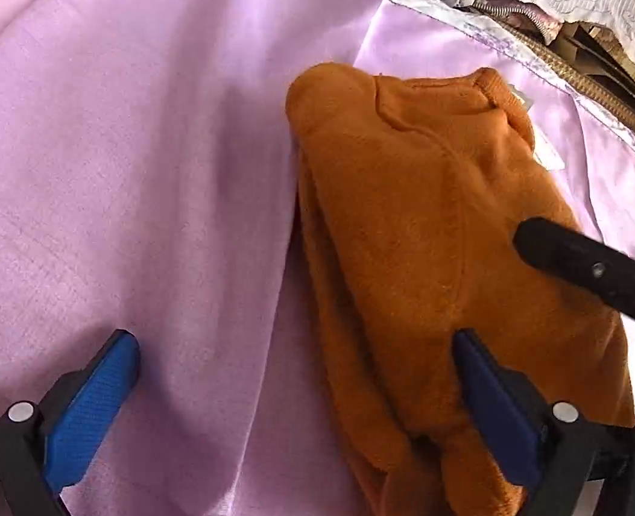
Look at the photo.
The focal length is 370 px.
The vector from the orange knitted garment at (x=415, y=228) to the lilac cloth at (x=53, y=196) has a length of 12 cm.
The vector from point (x=225, y=364) to point (x=582, y=62) has a length of 62 cm.
The vector from point (x=399, y=352) to point (x=61, y=173) has a length of 13 cm.
The vector from point (x=579, y=422) to point (x=346, y=273) has a length of 8 cm.
Along the camera's viewing axis, the orange knitted garment at (x=415, y=228) is 11 cm out.
The range from the camera to the lilac cloth at (x=53, y=196) is 10 cm.
From where the picture was taken, point (x=399, y=352) is about 10 cm away.
